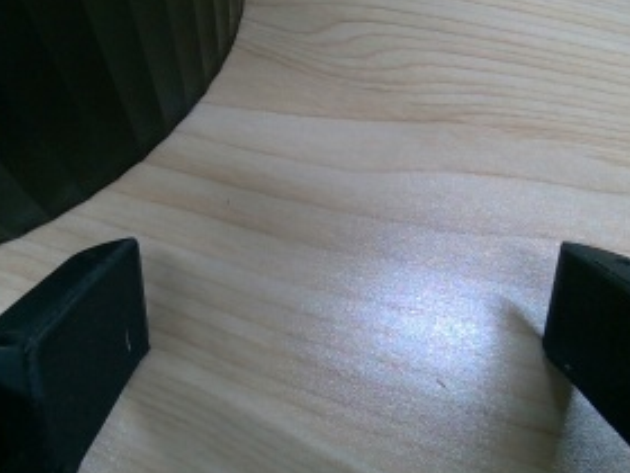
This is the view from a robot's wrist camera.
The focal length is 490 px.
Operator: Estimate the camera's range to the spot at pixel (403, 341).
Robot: Approximately 4.0 inches.
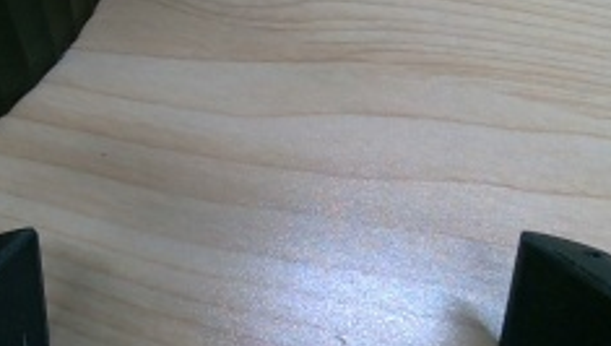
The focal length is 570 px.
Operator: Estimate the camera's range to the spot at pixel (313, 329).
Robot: Approximately 4.0 inches.
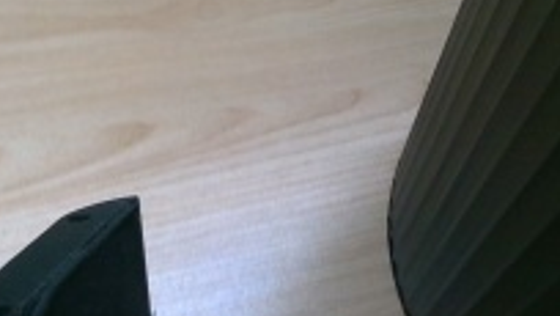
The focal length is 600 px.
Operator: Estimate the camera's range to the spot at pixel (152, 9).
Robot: Approximately 10.0 inches.
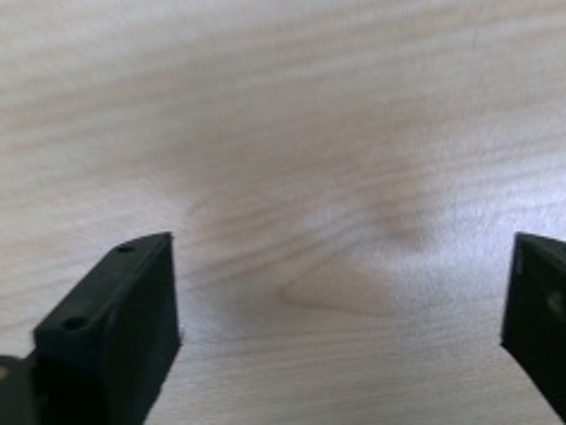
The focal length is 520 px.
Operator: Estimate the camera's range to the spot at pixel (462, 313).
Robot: Approximately 5.4 inches.
